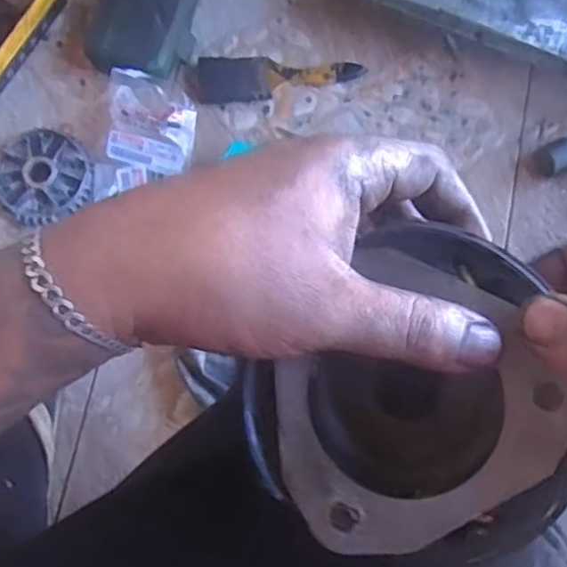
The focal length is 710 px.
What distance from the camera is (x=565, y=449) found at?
0.733ft

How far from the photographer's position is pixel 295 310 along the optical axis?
7.95 inches

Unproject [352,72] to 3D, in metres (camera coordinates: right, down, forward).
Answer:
(0.079, -0.245, 0.828)

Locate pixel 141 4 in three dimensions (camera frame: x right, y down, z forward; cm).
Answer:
(-15.4, -30.2, 77.2)

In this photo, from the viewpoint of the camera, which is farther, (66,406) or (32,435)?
(66,406)

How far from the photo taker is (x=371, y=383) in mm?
279

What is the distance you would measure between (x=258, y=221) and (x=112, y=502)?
0.637ft

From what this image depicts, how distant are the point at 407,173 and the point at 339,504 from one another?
115 mm

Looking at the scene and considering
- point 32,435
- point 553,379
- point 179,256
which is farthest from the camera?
point 32,435

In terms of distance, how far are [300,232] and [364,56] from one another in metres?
0.680

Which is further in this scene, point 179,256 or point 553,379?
point 553,379

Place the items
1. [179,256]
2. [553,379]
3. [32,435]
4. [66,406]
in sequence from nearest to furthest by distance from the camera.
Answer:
[179,256], [553,379], [32,435], [66,406]

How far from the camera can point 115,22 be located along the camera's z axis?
2.515ft

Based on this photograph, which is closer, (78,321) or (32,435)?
(78,321)

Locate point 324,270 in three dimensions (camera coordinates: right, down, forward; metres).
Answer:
(0.012, -0.004, 0.206)

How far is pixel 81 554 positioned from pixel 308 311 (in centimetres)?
19.9

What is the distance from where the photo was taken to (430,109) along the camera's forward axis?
826 mm

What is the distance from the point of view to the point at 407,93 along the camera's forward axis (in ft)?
2.720

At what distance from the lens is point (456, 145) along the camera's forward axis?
820 mm

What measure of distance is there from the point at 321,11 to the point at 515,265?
0.696 meters

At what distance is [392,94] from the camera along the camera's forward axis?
827 millimetres

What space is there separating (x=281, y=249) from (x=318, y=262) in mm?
12

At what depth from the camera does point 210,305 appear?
201mm
